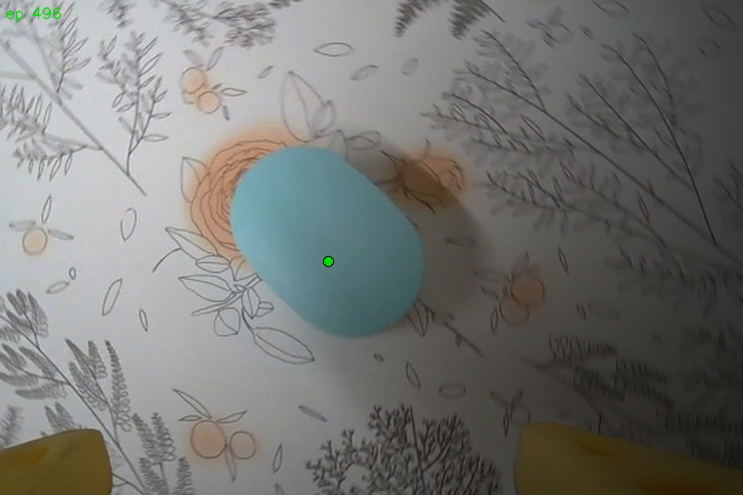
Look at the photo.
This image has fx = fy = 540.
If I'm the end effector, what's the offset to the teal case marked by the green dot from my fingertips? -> right: 0.005 meters, up: 0.007 meters, forward: 0.061 meters
